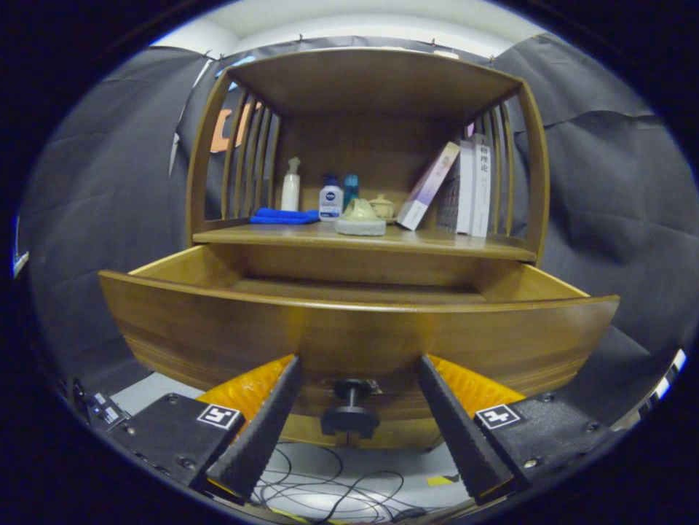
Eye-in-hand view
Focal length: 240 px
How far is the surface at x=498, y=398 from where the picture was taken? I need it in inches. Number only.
3
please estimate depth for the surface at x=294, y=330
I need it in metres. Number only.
0.13
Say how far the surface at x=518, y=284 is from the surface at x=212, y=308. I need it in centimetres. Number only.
38
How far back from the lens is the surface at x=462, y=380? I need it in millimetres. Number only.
96
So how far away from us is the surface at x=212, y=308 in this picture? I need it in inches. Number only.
5
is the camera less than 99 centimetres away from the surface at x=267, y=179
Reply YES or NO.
YES
